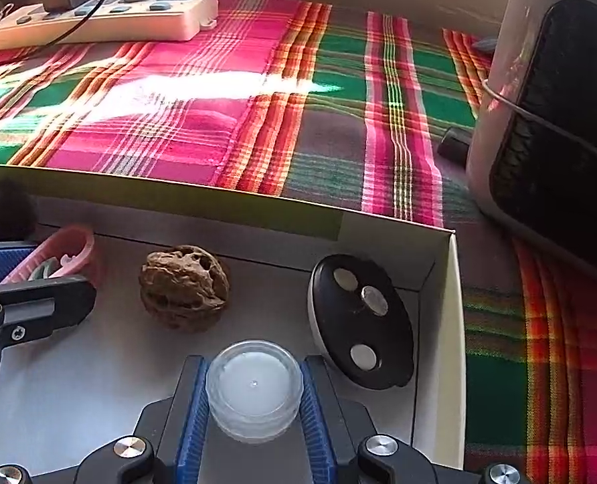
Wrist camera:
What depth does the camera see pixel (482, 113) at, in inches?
6.4 inches

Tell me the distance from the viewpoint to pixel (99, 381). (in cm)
12.0 centimeters

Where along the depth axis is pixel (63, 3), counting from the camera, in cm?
30.1 centimeters

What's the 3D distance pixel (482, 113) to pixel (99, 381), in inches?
7.3 inches

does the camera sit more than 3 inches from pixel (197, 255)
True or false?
true

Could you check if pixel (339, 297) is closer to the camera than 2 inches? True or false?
false

